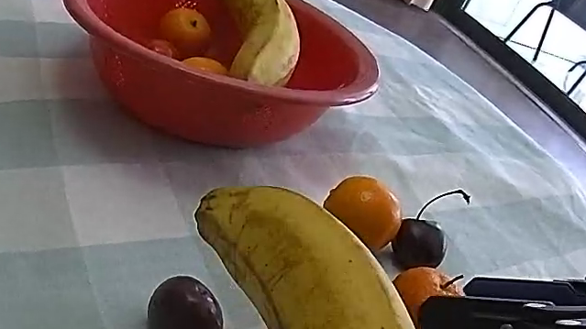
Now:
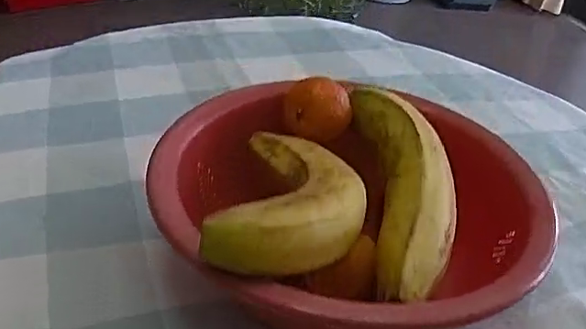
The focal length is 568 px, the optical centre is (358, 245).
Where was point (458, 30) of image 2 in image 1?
hidden
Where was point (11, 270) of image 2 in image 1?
out of view
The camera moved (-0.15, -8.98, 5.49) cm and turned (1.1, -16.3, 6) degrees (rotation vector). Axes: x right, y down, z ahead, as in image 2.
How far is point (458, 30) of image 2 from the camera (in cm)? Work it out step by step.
Same point in image 1: hidden, so can't triangulate
Depth by eye ≈ 202.1 cm
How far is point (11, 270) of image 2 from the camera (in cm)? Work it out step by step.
Same point in image 1: out of view, so can't triangulate
Depth by eye ≈ 24.9 cm
